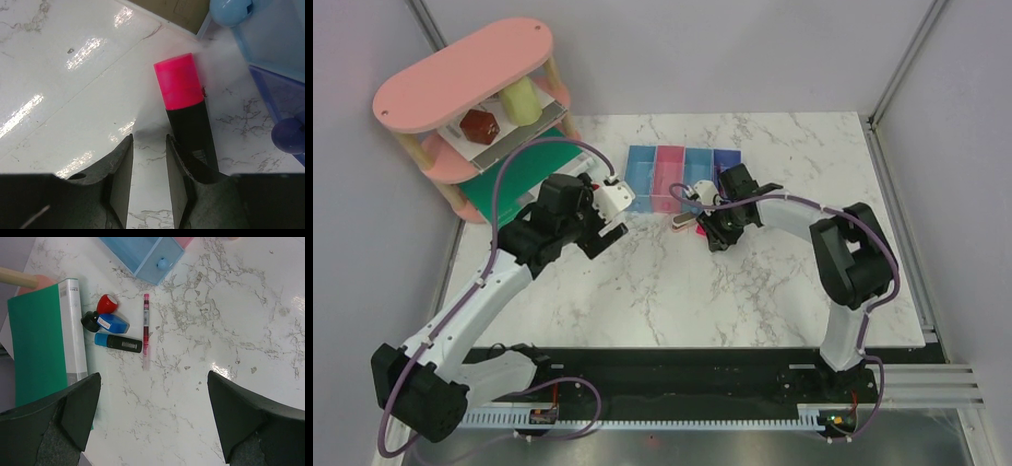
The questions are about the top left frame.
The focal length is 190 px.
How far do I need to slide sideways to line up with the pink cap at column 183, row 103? right: 2.3 cm
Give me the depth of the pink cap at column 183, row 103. 12.3 cm
